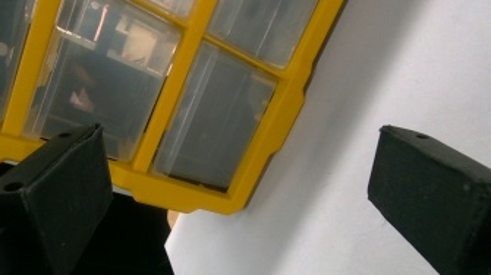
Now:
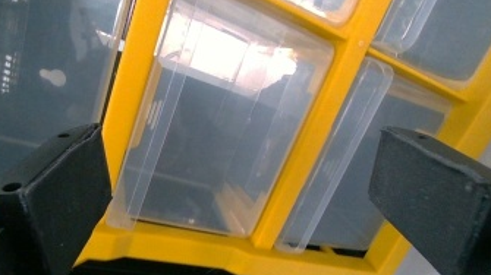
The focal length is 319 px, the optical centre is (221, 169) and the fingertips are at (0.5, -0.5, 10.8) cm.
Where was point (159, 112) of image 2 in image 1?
[56, 60]
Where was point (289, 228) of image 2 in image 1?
[158, 157]
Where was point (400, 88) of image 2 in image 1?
[234, 65]
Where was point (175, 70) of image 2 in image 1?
[68, 35]
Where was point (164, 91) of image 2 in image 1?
[60, 47]
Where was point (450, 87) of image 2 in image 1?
[270, 67]
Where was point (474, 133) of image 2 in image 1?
[286, 101]
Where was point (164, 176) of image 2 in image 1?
[58, 118]
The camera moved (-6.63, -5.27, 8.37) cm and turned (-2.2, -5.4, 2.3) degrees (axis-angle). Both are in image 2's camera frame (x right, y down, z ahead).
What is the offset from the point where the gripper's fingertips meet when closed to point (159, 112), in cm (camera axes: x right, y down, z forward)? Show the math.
In image 1: (56, 60)
Lens distortion: small
Corrected for the turn = (56, 60) rotated by (2.2, 5.4, -2.3) degrees = (86, 57)
Shift in x = 86 − 159 = -73 px
Pixels from centre = 86 − 221 = -135 px
Depth = (focal length × move right − pixels from centre × move ahead) ÷ shift = (319 × (-6.63) − (-135) × 8.37) ÷ (-73) = (-2114.97 − (-1129.95)) ÷ (-73) = -985.02 ÷ (-73) = 13.5 cm
Right of the camera = (x − centre x) × depth ÷ focal length = (159 − 221) × 13.5 ÷ 319 = -2.6 cm
Down from the camera = (y − centre y) × depth ÷ focal length = (112 − 169) × 13.5 ÷ 319 = -2.4 cm
Offset = (right, down, depth) − fingertips = (-2.6, -2.4, 13.5) − (0.5, -0.5, 10.8) = (-3.1, -1.9, 2.7) cm
Between the fingers? no
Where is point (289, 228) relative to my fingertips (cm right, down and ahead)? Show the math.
In image 1: (158, 157)
Lens distortion: small
Corrected for the turn = (158, 157) rotated by (2.2, 5.4, -2.3) degrees = (188, 147)
Shift in x = 188 − 289 = -101 px
Pixels from centre = 188 − 221 = -33 px
Depth = (focal length × move right − pixels from centre × move ahead) ÷ shift = (319 × (-6.63) − (-33) × 8.37) ÷ (-101) = (-2114.97 − (-276.21)) ÷ (-101) = -1838.76 ÷ (-101) = 18.2 cm
Right of the camera = (x − centre x) × depth ÷ focal length = (289 − 221) × 18.2 ÷ 319 = 3.9 cm
Down from the camera = (y − centre y) × depth ÷ focal length = (228 − 169) × 18.2 ÷ 319 = 3.4 cm
Offset = (right, down, depth) − fingertips = (3.9, 3.4, 18.2) − (0.5, -0.5, 10.8) = (3.4, 3.9, 7.4) cm
Between the fingers? no
